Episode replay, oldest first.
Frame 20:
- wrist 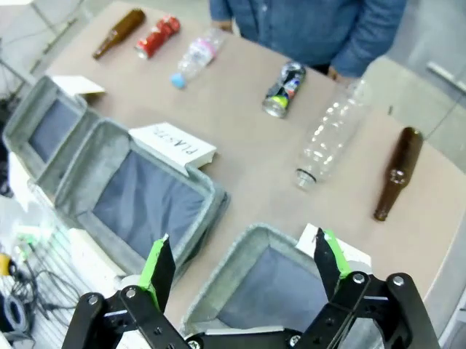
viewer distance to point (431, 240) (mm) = 408
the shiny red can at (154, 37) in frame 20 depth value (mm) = 566
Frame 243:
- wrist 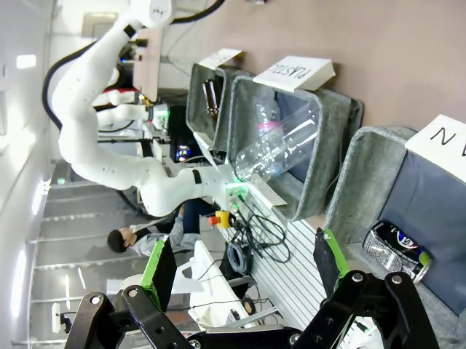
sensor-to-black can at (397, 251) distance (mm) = 310
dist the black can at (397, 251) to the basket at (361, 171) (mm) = 125
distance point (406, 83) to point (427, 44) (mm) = 71
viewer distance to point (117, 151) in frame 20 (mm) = 493
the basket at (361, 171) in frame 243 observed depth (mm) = 339
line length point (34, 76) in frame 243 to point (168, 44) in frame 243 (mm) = 2839
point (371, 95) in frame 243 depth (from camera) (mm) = 365
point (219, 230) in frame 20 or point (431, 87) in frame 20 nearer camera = point (219, 230) in frame 20
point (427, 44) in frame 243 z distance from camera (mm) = 262
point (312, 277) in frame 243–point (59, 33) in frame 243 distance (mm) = 4762
